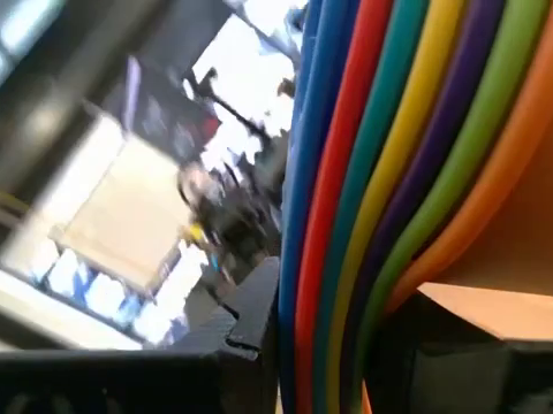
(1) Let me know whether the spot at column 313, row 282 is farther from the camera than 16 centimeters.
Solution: no
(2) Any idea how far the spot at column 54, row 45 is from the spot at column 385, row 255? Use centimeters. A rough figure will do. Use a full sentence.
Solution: A string stretched from the spot at column 54, row 45 to the spot at column 385, row 255 would measure 389 centimeters.
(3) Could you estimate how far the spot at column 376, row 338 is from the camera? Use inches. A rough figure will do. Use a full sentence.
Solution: Looking through the camera, the spot at column 376, row 338 is about 3 inches away.
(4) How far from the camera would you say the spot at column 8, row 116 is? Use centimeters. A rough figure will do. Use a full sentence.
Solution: The distance from the camera to the spot at column 8, row 116 is 310 centimeters.
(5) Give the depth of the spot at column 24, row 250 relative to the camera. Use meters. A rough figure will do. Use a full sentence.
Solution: The spot at column 24, row 250 appears at a camera distance of 3.11 meters.
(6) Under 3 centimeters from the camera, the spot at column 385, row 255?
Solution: no
